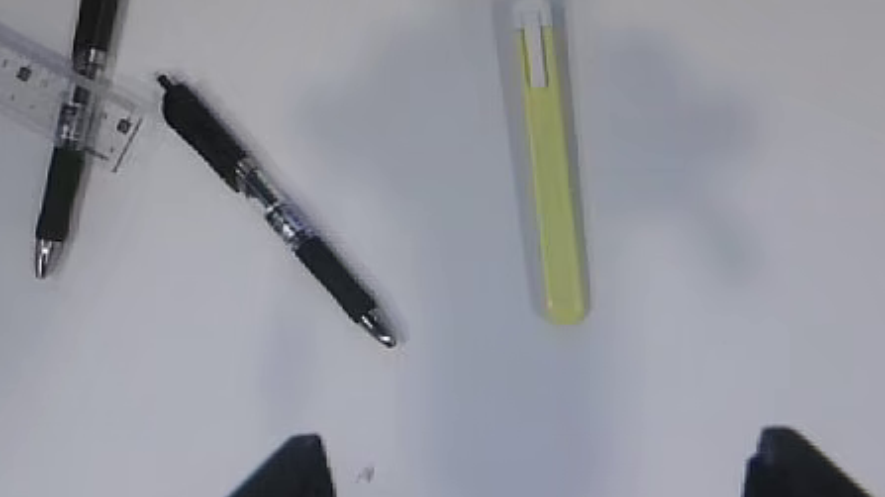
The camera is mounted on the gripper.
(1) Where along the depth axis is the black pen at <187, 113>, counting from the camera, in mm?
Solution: 396
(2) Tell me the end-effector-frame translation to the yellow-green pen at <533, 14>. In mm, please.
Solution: right: 7, up: 2, forward: 283
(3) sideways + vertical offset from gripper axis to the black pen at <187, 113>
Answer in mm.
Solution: left: 134, down: 38
